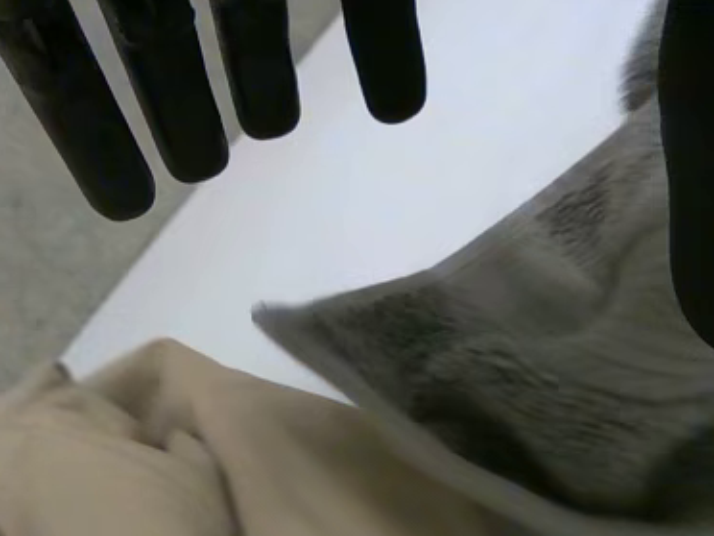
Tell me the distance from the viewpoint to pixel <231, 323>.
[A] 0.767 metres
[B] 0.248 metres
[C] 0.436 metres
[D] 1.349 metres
C
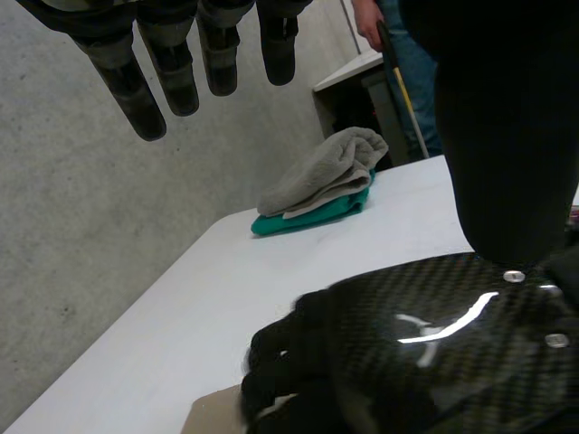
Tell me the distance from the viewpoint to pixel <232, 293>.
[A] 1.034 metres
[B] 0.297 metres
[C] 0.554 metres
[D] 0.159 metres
C
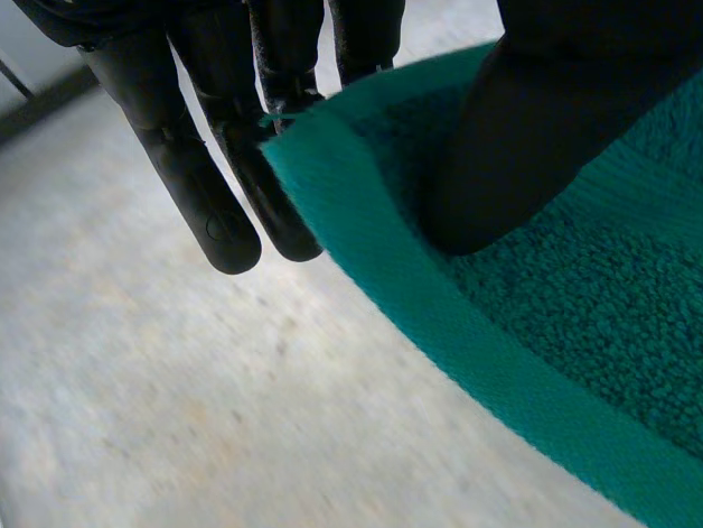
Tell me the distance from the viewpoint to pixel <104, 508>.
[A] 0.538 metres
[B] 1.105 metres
A
